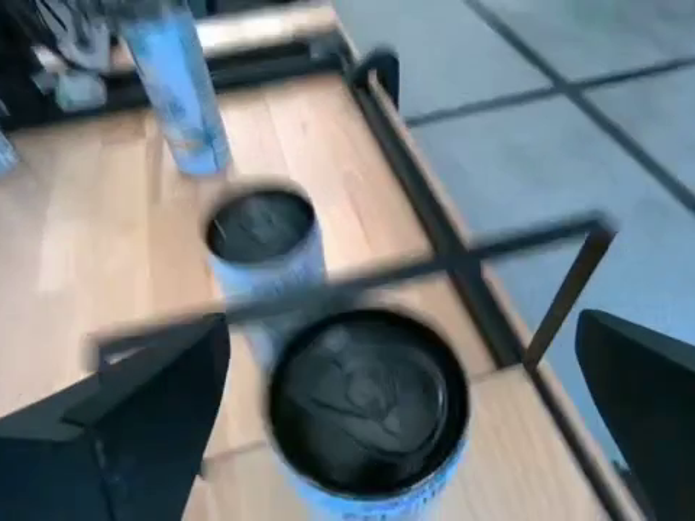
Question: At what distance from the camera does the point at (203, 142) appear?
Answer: ~17.5 inches

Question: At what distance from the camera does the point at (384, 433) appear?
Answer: ~4.6 inches

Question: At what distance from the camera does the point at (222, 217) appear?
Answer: ~9.1 inches

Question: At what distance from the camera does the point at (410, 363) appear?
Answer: ~5.0 inches

